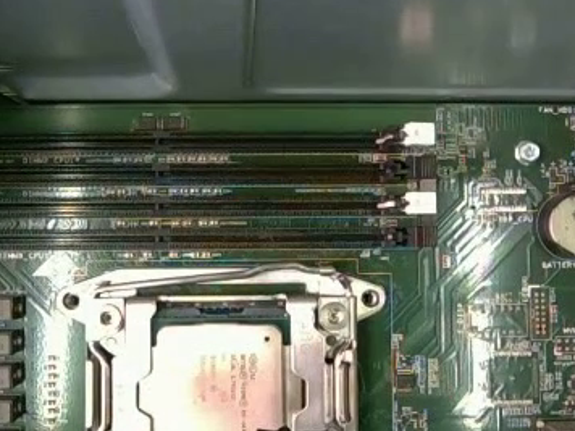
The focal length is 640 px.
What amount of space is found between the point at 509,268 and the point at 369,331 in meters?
0.050

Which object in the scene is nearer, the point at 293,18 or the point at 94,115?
the point at 293,18

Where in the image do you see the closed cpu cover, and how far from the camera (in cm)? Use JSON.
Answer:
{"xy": [113, 383], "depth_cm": 19.1}

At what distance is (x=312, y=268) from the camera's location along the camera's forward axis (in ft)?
0.652

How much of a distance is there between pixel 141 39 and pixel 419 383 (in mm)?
133

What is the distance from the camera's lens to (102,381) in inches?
7.57

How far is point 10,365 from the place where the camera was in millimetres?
190

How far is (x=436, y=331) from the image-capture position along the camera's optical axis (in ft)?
0.674

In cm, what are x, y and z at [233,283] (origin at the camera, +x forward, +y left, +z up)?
(20.0, 1.7, -2.1)

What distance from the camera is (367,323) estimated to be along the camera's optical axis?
20.4cm

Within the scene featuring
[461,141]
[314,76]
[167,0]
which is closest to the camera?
[167,0]

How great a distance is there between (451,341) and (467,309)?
12 mm

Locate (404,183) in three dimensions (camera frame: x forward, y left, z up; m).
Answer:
(0.198, -0.036, 0.010)

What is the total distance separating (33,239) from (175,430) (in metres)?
0.074

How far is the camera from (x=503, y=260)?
0.208 metres

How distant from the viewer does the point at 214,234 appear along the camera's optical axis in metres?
0.198

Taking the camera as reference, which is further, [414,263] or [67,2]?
[414,263]

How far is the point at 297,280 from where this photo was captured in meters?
0.200
